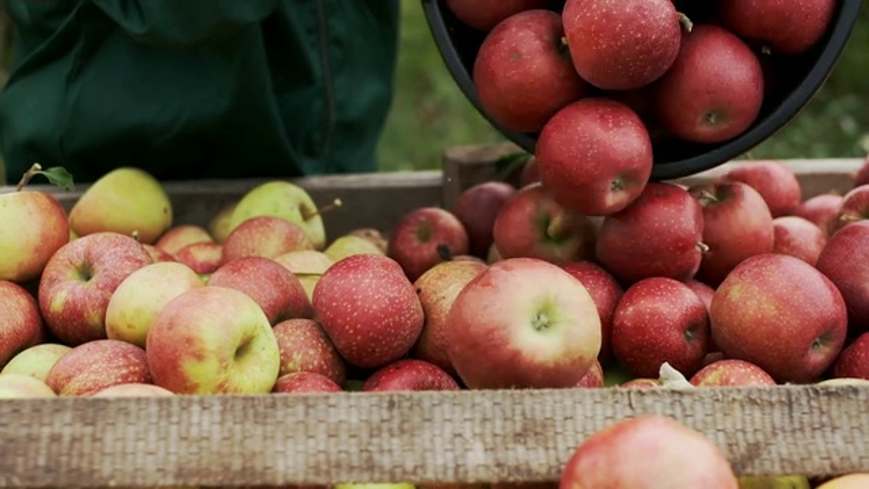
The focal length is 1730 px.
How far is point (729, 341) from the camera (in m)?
0.98
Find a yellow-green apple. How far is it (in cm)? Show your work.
Location: (523, 328)
Endpoints: (447, 333), (599, 321)
Span in the image = √((599 - 447)² + (333 - 321)²) = 152 px
Actual span ≈ 8.0 cm
Distance from the camera = focal length · actual span / span in the image = 1730 · 8.0 / 152 = 91.1 cm
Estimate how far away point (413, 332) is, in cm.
99.7
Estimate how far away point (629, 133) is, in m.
1.00
